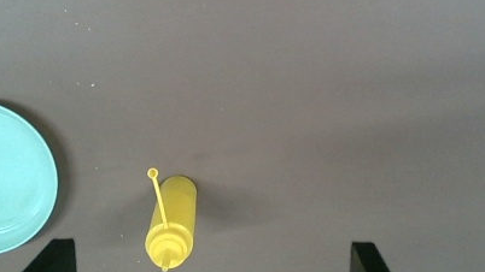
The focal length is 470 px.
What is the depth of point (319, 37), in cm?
58.2
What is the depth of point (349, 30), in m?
0.584
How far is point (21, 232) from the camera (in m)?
0.581
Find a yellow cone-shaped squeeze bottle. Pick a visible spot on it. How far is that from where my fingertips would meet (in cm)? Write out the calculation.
Where the fingertips would meet: pixel (218, 252), depth ≈ 16.4 cm
Yellow cone-shaped squeeze bottle: pixel (171, 228), depth ≈ 46.6 cm
Forward = object depth - fingertip depth = 46.6 - 16.4 = 30.2 cm
Right of the fingertips ≈ -6.7 cm
Down from the fingertips ≈ 8.6 cm
Total distance = √(forward² + right² + down²) = √(30.2² + (-6.7)² + 8.6²) = 32.1 cm
